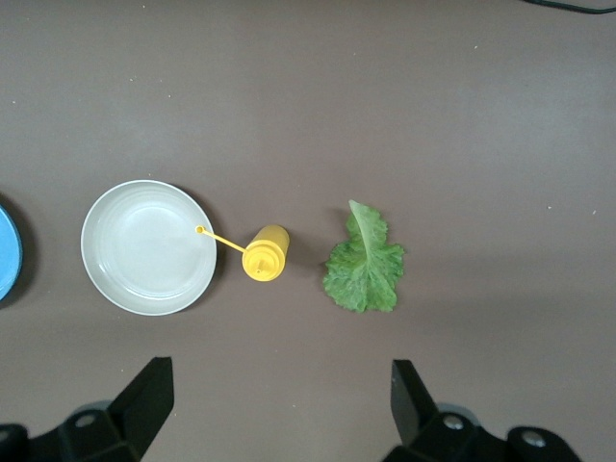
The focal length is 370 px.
Sweeping the yellow squeeze bottle at (x=265, y=252) away from the green lettuce leaf means moving it which way in the image, left or right?
left
Horizontally in the camera view, the space between the green lettuce leaf and the yellow squeeze bottle at (x=265, y=252) lies on which side of the yellow squeeze bottle at (x=265, y=252), right or left?
right
